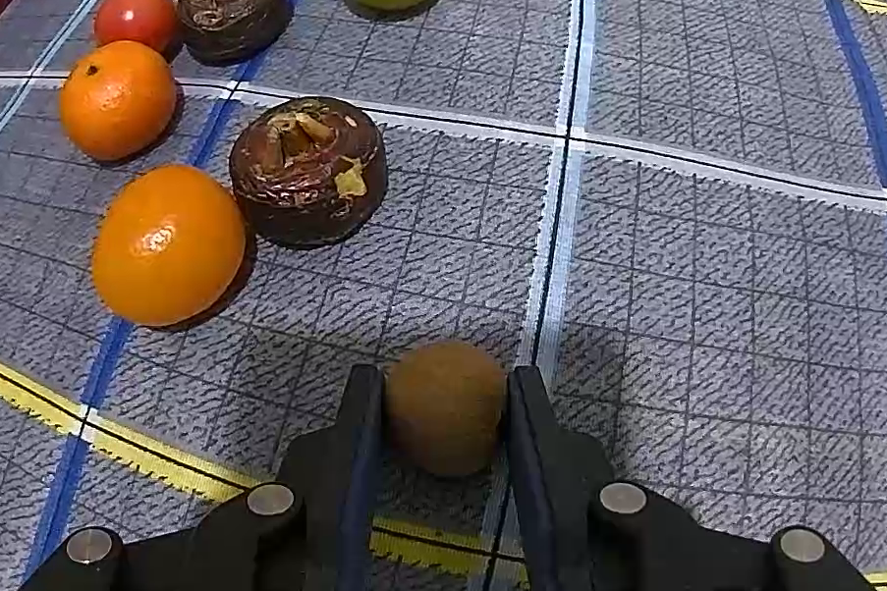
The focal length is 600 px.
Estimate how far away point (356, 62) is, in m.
0.182
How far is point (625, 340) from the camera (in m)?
0.132
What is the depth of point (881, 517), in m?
0.101
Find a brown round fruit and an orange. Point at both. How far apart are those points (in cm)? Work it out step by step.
Brown round fruit: pixel (306, 167), depth ≈ 13.6 cm
Orange: pixel (170, 238), depth ≈ 12.0 cm
Offset in the image plane ≈ 3.1 cm
Depth offset = 13.6 - 12.0 = 1.6 cm
Straight-line distance = sqrt(offset in the image plane^2 + depth offset^2) = sqrt(3.1^2 + 1.6^2) = 3.5 cm
